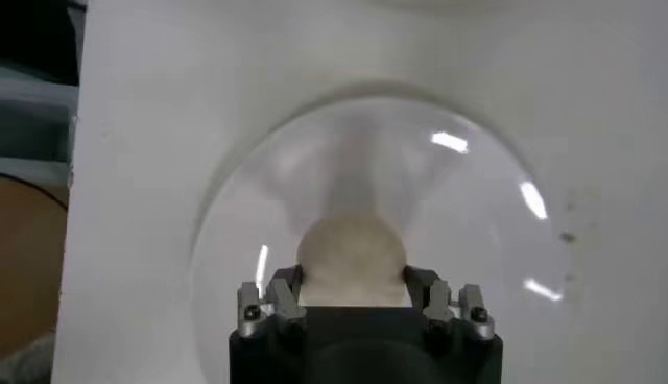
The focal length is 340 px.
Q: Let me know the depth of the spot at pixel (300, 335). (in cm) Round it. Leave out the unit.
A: 14
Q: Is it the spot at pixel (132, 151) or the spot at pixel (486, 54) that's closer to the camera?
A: spot at pixel (132, 151)
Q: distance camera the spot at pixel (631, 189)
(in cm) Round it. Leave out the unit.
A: 36
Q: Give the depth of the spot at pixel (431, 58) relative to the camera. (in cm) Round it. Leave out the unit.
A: 33
